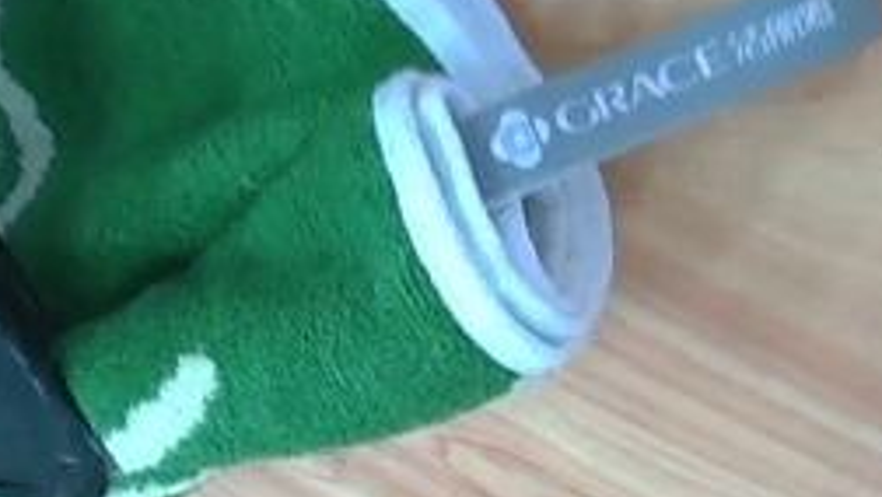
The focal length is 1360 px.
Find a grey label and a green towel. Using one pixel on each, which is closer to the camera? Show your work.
Grey label: at (607, 106), depth ≈ 18.1 cm
Green towel: at (187, 19), depth ≈ 22.2 cm
Compare the depths: 18.1 < 22.2
Closer: grey label
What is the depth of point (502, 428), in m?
0.241
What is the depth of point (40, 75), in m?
0.244
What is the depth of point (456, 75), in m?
0.201
